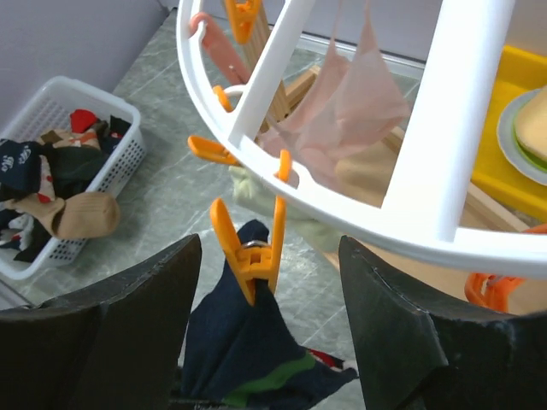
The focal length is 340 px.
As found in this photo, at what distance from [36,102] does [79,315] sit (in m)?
0.782

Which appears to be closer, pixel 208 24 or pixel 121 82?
pixel 208 24

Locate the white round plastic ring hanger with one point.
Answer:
(342, 213)

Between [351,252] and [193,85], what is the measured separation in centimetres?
10.5

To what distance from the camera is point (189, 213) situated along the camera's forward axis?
62.8cm

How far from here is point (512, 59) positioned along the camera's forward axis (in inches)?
21.90

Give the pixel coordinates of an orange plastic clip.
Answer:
[248, 248]

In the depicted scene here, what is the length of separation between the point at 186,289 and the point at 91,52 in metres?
0.810

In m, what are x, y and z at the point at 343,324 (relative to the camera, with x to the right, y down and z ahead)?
(0.097, 0.186, 0.514)

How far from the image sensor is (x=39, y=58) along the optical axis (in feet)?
2.144

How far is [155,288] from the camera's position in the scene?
98 mm

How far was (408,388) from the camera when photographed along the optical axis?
0.069 metres

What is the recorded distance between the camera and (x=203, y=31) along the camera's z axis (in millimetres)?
182

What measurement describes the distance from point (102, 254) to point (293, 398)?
1.831 feet

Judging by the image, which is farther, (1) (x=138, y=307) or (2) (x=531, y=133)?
(2) (x=531, y=133)

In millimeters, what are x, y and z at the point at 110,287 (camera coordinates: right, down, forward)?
(-45, 22, 88)

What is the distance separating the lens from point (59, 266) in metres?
0.641

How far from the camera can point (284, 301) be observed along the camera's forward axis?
54.2 cm

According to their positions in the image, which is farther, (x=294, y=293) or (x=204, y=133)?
(x=204, y=133)
